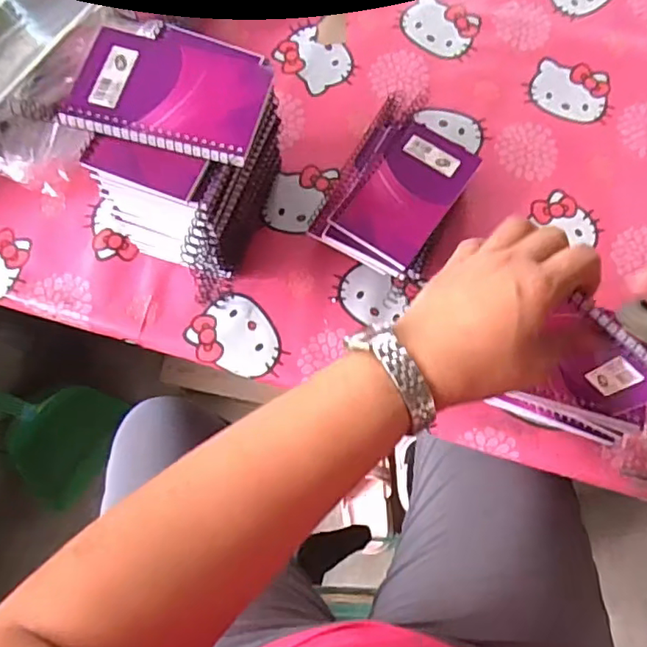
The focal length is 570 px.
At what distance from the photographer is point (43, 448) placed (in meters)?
1.16

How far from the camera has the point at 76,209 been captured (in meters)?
0.54

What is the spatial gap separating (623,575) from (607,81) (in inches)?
36.24

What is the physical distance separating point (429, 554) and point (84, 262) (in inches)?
16.11

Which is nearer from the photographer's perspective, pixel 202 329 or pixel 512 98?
pixel 202 329

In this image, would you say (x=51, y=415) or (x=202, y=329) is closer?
(x=202, y=329)

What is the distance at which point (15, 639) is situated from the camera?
0.748 ft

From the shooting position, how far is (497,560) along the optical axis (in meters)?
0.50

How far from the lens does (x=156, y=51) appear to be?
0.41 m

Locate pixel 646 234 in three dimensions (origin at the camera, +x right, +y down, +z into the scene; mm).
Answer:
(306, -85, 542)

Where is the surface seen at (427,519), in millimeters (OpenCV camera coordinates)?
(96, 180, 526)

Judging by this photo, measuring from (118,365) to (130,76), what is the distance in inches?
38.14

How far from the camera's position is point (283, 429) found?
0.28 meters

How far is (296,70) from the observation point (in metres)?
0.59

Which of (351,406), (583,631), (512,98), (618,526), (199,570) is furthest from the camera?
(618,526)

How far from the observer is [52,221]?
1.769ft

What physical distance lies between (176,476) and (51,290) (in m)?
0.32

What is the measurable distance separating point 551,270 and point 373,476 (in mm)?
865

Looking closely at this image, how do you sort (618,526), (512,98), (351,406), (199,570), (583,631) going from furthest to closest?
(618,526), (512,98), (583,631), (351,406), (199,570)

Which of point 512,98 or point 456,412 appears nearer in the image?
point 456,412

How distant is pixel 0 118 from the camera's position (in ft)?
1.75

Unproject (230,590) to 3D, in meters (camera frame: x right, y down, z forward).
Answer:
(-0.043, 0.123, 0.264)
